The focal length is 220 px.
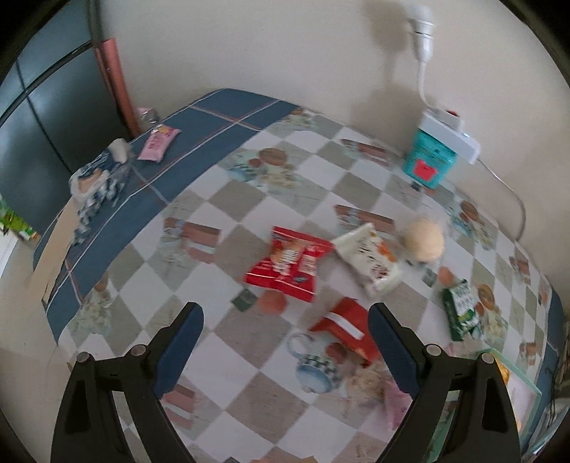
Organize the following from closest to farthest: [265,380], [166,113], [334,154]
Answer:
[265,380] < [334,154] < [166,113]

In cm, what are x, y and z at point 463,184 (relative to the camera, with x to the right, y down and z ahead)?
(37.0, -12.4, 32.6)

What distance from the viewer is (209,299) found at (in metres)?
0.234

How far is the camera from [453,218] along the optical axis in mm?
301

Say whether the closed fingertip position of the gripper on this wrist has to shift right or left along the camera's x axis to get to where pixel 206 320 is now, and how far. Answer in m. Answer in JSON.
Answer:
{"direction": "left", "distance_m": 0.086}

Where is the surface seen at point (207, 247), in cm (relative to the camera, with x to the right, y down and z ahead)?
(-9.7, 0.3, 26.6)

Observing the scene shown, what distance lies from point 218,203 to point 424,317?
0.319 metres

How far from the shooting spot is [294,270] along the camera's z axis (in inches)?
8.41

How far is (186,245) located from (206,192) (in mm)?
91

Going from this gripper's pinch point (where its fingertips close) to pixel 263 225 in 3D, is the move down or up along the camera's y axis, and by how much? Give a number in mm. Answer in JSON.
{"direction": "up", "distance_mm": 60}

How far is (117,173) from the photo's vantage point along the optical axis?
29.2 centimetres

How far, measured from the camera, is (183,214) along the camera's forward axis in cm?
28.9

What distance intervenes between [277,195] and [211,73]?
21.15 inches

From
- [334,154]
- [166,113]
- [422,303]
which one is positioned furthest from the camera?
[166,113]

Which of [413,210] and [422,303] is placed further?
[413,210]

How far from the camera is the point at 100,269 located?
0.792 feet

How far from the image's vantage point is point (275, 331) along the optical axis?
220 millimetres

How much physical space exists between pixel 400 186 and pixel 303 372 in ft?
1.051

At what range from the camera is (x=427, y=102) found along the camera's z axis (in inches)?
10.27

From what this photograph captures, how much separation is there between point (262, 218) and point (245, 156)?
13.5 cm

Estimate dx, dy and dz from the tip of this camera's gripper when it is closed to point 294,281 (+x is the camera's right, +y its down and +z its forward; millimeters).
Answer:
(10, 1, 81)

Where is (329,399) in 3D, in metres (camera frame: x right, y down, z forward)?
(0.048, 0.162, 0.184)

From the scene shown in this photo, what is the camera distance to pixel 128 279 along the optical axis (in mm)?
239

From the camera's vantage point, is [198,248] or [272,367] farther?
[198,248]

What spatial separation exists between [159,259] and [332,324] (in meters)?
0.226

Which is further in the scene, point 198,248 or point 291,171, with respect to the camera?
point 291,171

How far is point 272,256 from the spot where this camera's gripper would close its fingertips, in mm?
93
